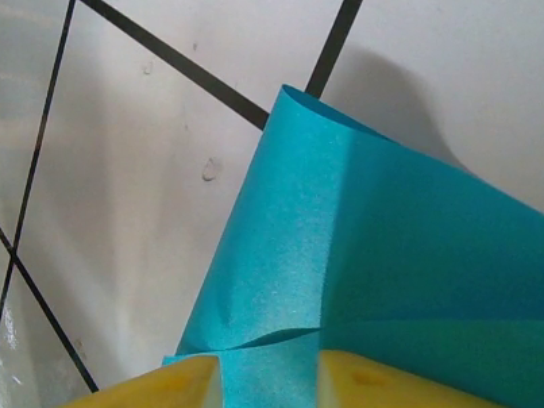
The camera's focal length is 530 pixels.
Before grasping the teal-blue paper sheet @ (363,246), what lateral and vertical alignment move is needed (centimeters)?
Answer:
Right: 1.5 centimeters, then up: 2.5 centimeters.
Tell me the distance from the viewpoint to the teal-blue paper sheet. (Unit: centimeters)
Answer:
8.5 centimeters.
